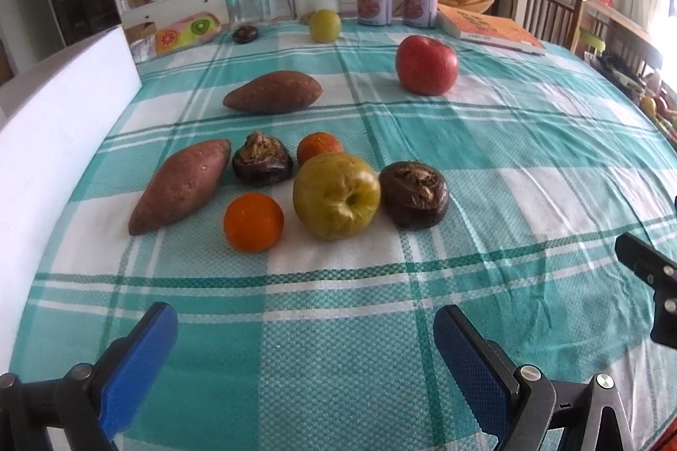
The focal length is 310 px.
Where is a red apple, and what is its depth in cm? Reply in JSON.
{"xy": [425, 66], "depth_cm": 25.4}
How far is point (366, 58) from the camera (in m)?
0.358
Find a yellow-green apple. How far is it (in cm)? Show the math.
Location: (337, 196)
Endpoints: (292, 196), (380, 196)
Size in pixels = 380 − 292 = 88 px
Physical size ≈ 4.7 cm
Distance from the camera = focal length × physical size ÷ size in pixels = 310 × 4.7 ÷ 88 = 16.6 cm
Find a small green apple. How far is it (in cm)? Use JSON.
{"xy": [325, 25], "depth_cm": 37.5}
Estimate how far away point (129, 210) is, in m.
0.211
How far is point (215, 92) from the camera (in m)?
0.322
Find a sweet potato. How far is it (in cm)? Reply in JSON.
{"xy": [181, 185], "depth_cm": 18.3}
